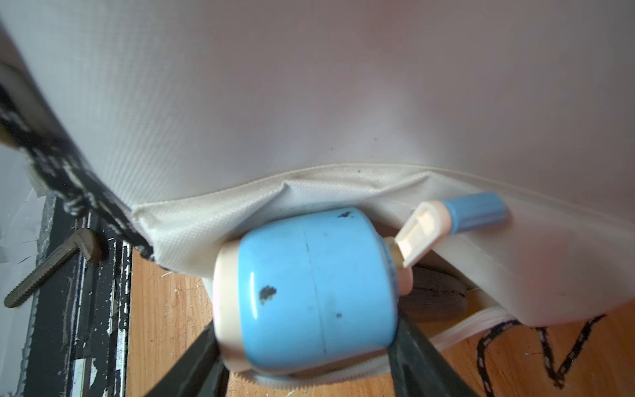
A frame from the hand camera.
What's the depth of pixel (257,186) in this frame in inches?
Answer: About 3.0 inches.
Check: pixel (260,143) nearer than 1 inch to camera?
Answer: no
please estimate depth for pixel (367,122)
Give it in inches.
Answer: It's roughly 2.6 inches from the lens.
Pixel (377,282) or pixel (450,350): which one is farther away from the camera?
Answer: The farther one is pixel (450,350).
